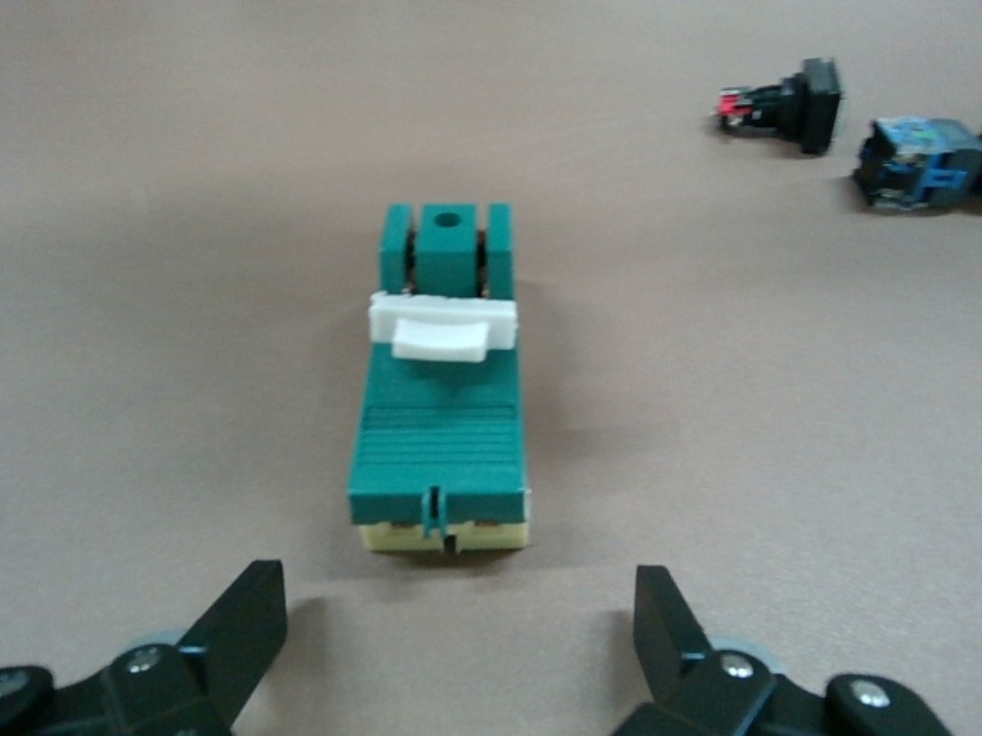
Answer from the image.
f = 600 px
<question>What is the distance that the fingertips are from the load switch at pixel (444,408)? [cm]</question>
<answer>5.3 centimetres.</answer>
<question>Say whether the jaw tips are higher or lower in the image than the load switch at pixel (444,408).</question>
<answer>Lower.</answer>
